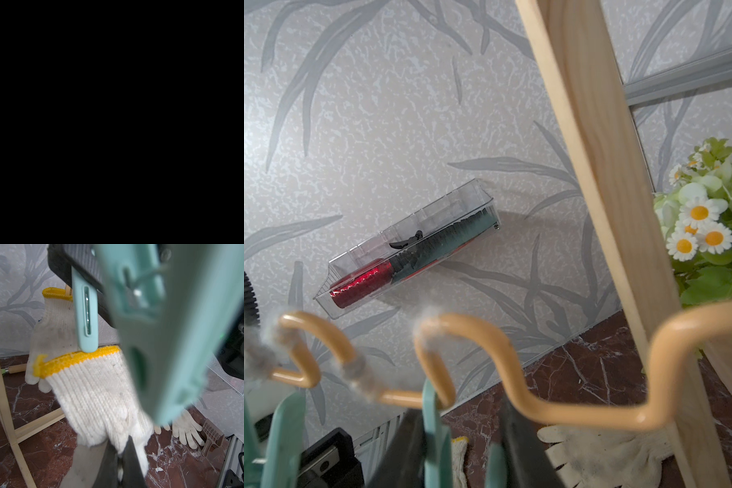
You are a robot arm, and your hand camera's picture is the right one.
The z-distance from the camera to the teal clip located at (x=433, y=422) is 3.2 in.
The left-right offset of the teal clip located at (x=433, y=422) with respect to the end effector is 0.4 in left.
